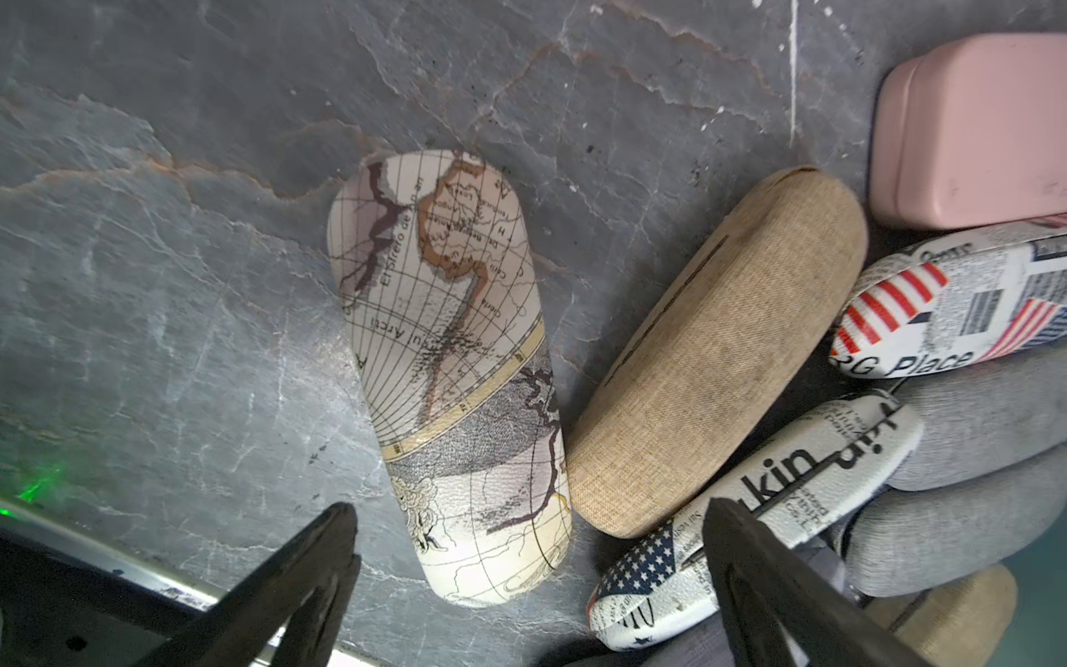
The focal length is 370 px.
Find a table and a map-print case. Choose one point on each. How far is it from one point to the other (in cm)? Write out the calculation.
Table: pixel (174, 230), depth ≈ 12.5 cm
Map-print case: pixel (451, 376), depth ≈ 12.0 cm
Gap in the image plane ≈ 10.5 cm
Depth gap = 12.5 − 12.0 = 0.5 cm
Distance = √(gap in the image plane² + depth gap²) = √(10.5² + 0.5²) = 10.5 cm
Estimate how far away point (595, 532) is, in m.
0.187
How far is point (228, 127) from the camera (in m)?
0.123
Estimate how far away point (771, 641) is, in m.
0.074
